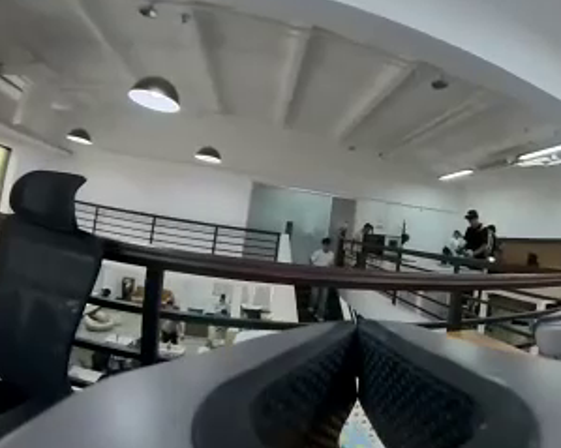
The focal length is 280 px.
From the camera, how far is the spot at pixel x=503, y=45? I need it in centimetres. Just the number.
115.0

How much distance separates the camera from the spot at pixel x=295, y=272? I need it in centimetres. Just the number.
109.5

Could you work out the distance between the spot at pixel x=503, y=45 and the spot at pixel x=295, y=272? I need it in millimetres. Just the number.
1786

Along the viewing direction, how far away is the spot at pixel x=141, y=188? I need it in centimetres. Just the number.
707.4

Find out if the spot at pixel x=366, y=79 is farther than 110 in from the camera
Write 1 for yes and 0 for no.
1

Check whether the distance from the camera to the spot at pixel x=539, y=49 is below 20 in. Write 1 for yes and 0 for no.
0

